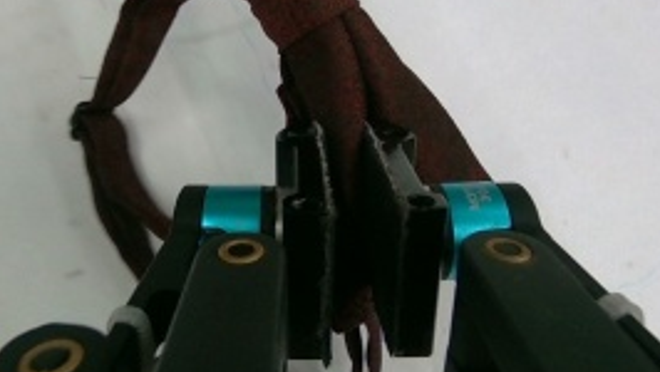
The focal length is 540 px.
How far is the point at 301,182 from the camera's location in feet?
0.29

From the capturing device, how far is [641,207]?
19.2 cm

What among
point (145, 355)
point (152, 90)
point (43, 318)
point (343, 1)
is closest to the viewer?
point (145, 355)

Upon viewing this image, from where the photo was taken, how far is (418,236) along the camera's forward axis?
79mm

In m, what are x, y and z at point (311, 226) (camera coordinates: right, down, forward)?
(-0.003, 0.006, 0.080)

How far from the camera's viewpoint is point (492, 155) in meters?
0.19

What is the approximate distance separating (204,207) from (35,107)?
11.2 centimetres

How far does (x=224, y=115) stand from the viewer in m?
0.17

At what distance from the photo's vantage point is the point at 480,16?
201 mm

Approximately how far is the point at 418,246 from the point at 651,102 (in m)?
0.17

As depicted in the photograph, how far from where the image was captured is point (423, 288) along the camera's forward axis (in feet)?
0.27

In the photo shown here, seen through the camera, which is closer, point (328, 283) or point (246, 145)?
point (328, 283)

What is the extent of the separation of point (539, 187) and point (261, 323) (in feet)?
0.50

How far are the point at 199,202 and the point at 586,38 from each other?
17.8 centimetres

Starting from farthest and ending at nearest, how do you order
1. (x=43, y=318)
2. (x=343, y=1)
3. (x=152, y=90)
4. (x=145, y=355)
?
(x=152, y=90) > (x=43, y=318) > (x=343, y=1) > (x=145, y=355)

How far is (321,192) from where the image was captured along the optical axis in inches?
3.40

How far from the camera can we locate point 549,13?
20.7 cm

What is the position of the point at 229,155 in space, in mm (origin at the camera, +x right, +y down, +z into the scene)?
(-33, -10, 171)

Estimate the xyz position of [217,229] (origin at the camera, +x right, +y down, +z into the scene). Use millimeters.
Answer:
(-18, 7, 83)

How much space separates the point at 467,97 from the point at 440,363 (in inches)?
3.47

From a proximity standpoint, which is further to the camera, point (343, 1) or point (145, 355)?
point (343, 1)

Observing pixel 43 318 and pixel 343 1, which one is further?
pixel 43 318

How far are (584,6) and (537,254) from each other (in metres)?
0.17
